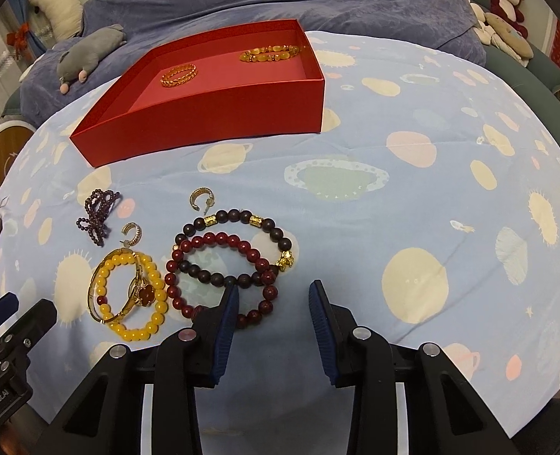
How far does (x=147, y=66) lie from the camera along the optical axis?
27.0 cm

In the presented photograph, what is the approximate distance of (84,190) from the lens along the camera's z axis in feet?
0.607

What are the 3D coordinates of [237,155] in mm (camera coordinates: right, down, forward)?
(-33, -56, 178)

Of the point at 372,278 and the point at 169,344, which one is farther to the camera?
the point at 372,278

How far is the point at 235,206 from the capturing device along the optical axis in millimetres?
156

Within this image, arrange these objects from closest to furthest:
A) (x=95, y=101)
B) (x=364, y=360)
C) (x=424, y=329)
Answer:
(x=364, y=360)
(x=424, y=329)
(x=95, y=101)

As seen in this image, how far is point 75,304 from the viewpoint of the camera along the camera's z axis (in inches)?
5.09

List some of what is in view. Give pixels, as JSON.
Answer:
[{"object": "overlapping black bracelet", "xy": [235, 242]}, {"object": "dark red bracelet", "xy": [219, 276]}]

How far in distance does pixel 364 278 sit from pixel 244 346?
7.6 cm

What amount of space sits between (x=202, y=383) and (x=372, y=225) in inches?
4.93

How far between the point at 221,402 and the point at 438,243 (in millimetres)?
161

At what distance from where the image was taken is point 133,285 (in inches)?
5.29

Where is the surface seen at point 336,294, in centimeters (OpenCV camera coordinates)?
(3.1, 3.6, 12.3)

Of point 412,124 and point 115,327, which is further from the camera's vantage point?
point 412,124

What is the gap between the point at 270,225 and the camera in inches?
5.61

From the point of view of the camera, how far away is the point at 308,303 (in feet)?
0.393

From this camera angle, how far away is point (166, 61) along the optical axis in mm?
294

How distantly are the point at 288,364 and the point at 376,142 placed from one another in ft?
0.563
